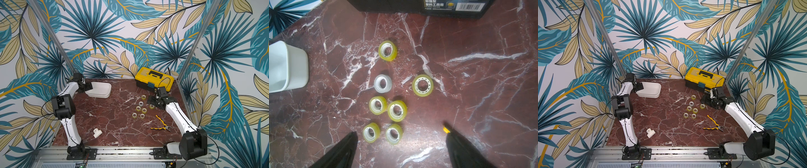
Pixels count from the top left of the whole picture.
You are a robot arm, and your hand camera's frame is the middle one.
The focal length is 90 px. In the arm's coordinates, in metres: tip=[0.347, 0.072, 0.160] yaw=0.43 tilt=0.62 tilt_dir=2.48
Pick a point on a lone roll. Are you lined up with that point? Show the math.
Lone roll: at (422, 85)
Spot straight below the gripper: (420, 109)
Gap right in the picture ≈ 0.006 m
Gap up in the picture ≈ 0.054 m
Picture right, in the arm's axes = (cos(yaw), sin(yaw)) = (cos(0.43), sin(0.43)) = (0.909, 0.417)
Picture up, in the arm's axes = (-sin(yaw), cos(yaw)) = (-0.417, 0.909)
Move = gap right * picture right + gap up * picture up = 0.006 * (0.909, 0.417) + 0.054 * (-0.417, 0.909) = (-0.017, 0.052) m
Goal = tip + move = (0.347, 0.072) + (-0.017, 0.052) = (0.330, 0.124) m
Length of the move = sqrt((-0.017)^2 + 0.052^2) = 0.055 m
Lined up (within 0.02 m)? 0.055 >= 0.02, so no
